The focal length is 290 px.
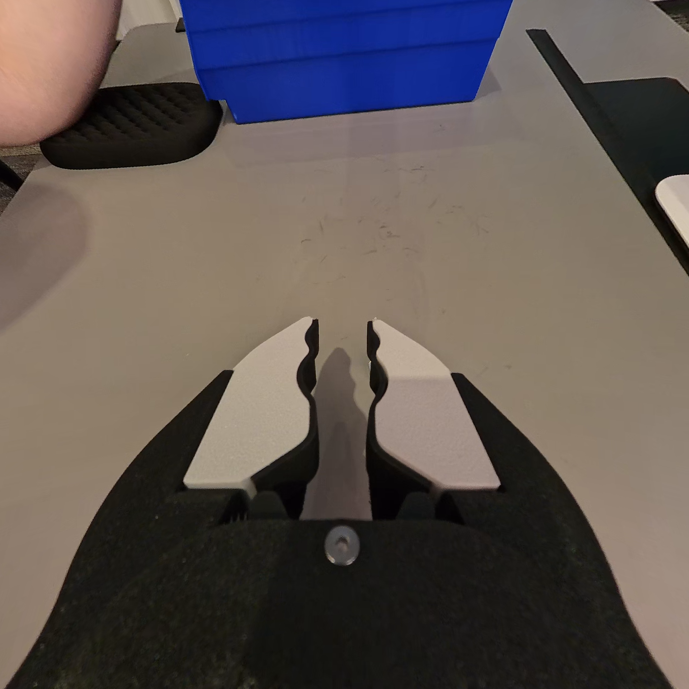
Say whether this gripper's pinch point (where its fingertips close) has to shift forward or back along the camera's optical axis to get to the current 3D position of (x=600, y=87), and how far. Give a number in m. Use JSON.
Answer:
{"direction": "forward", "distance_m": 0.172}

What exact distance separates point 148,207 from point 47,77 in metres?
0.15

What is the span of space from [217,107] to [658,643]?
524 mm

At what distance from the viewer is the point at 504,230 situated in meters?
0.23

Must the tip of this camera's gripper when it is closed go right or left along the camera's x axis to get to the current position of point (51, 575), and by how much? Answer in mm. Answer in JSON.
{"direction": "left", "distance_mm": 152}

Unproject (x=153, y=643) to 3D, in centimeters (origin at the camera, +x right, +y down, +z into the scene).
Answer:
(-2.6, 4.0, 3.9)

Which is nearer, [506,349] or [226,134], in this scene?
[506,349]

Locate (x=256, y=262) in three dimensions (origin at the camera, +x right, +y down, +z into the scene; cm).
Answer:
(-7.2, -6.7, 23.5)

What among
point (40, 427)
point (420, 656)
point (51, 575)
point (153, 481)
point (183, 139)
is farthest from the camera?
point (183, 139)

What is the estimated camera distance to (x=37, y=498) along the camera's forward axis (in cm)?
16.7

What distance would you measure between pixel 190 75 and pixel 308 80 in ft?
0.68

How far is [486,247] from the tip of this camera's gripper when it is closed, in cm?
15.6

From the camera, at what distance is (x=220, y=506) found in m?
0.06

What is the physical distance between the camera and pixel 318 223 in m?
0.25

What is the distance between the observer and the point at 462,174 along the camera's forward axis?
267 millimetres

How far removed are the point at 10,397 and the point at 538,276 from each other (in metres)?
0.38

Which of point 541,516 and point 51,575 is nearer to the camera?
point 541,516

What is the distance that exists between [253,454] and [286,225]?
0.23m

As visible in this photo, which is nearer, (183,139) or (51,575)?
(51,575)

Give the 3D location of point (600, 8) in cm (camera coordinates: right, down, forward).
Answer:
(35.1, -46.0, 39.6)

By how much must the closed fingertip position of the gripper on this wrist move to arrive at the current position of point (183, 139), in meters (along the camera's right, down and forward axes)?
(-0.160, -0.196, 0.147)

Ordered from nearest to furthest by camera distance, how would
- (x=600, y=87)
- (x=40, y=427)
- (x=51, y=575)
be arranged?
(x=51, y=575)
(x=40, y=427)
(x=600, y=87)

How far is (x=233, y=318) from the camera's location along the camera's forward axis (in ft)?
0.70

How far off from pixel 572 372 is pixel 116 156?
1.450ft

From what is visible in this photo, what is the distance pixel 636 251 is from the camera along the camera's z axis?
21.9 centimetres

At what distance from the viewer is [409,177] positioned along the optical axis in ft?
0.89

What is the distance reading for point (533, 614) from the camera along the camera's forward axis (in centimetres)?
4.2
